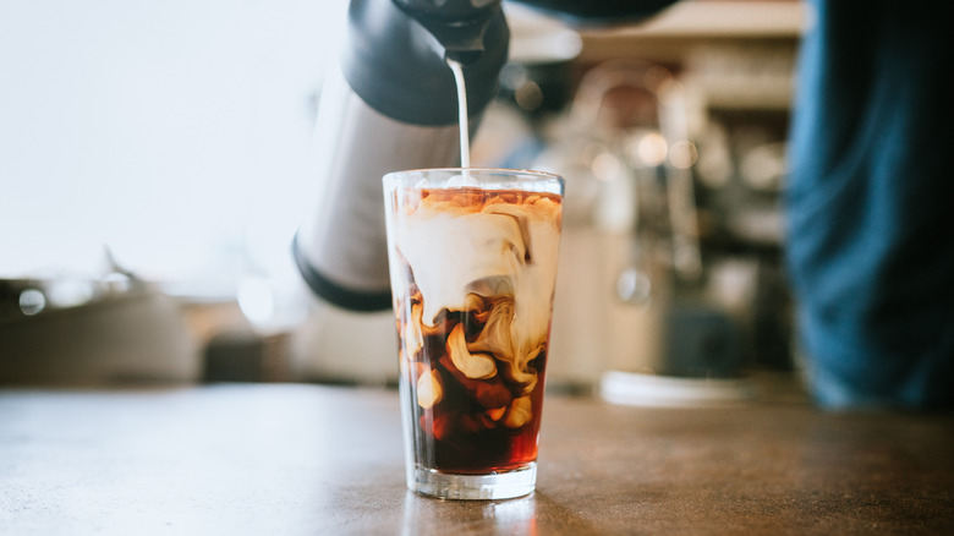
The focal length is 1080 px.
How long would the cup be if I held it up to a ruler in centimeters? Leave out the unit. -> 15.4
How wide must the gripper open to fit around the cup in centimeters? Leave out the unit. -> 7.1
Tell me the distance from the viewpoint to the cup. I need it in centimeters. Leave out the unit. -> 49.9
In person, which is bigger, the glass base or the glass rim? -> glass rim
what depth is the glass rim at
I need it in centimeters. Leave out the unit. -> 49.7
